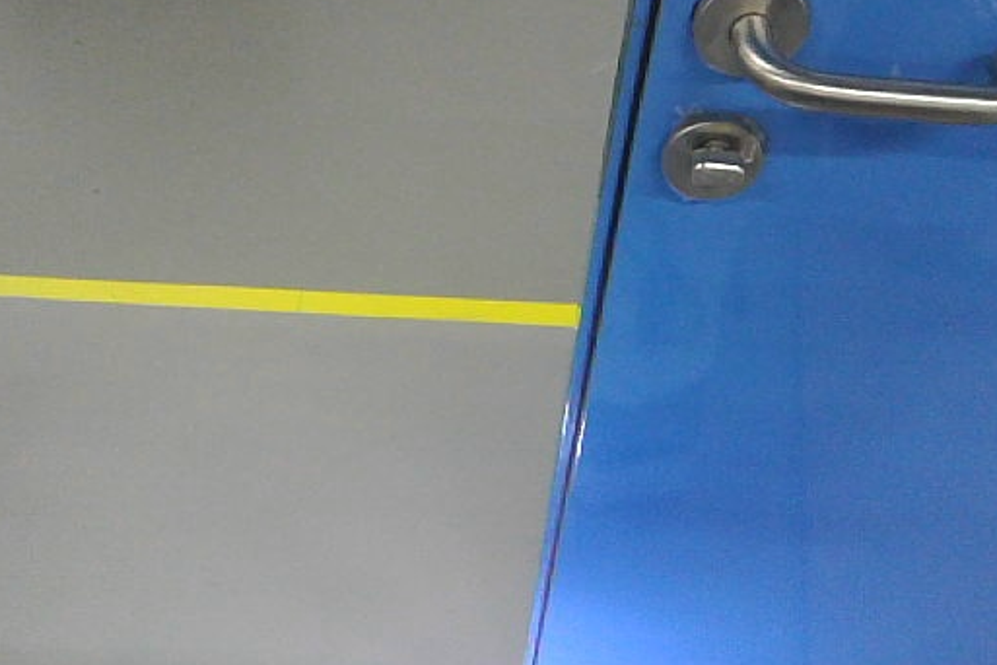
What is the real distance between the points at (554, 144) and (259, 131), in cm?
63.8
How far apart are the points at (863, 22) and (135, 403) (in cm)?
138.9
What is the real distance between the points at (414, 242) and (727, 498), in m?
1.172
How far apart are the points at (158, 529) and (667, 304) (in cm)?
105.9
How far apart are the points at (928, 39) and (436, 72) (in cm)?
188.0
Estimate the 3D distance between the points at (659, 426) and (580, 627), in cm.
35.8
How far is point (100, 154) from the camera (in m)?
2.064
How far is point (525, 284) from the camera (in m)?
1.785
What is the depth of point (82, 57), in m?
2.398
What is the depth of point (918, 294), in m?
0.588
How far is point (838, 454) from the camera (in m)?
0.718
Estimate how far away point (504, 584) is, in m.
1.398
